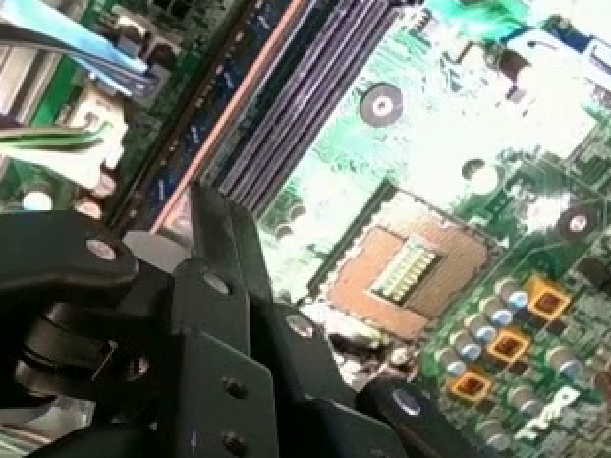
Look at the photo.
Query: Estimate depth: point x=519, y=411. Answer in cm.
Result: Depth: 27.2 cm.
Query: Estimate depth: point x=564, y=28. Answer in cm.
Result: Depth: 21.6 cm.
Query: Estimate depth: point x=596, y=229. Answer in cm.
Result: Depth: 25.1 cm.
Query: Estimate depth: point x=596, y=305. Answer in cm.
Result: Depth: 26.5 cm.
